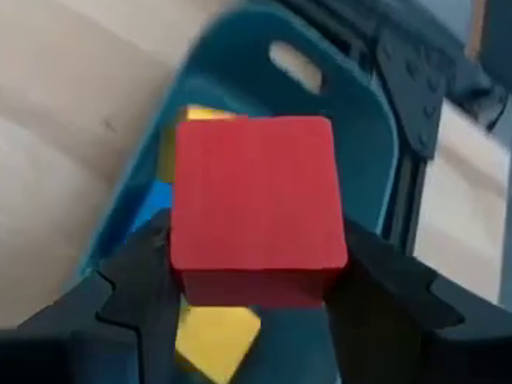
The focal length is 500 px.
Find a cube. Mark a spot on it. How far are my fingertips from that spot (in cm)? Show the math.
Where the fingertips would meet: at (251, 225), depth: about 10.9 cm
Cube: at (258, 255), depth: about 8.0 cm
Ahead = object depth - fingertip depth = 8.0 - 10.9 = -2.9 cm
Right of the fingertips: about -0.2 cm
Down from the fingertips: about 0.0 cm
Distance = sqrt(ahead^2 + right^2 + down^2) = sqrt((-2.9)^2 + (-0.2)^2 + 0.0^2) = 2.9 cm
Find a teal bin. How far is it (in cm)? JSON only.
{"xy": [232, 80], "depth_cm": 24.4}
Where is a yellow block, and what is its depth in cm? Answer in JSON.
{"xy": [218, 331], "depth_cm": 18.7}
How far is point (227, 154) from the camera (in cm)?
8.8
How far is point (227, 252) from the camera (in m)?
0.081
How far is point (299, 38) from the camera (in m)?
0.212
